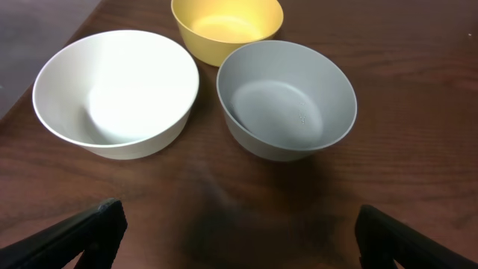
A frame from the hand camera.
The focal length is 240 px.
1. Which way, left or right, should the robot turn its wrist to bring the white bowl located at (116, 85) to the middle of the picture?
(1) right
(2) left
2
2. If someone wants the gripper to touch the smaller round cup located at (286, 93), which way, left or right, should they move it in the camera's view?
(1) left
(2) right
2
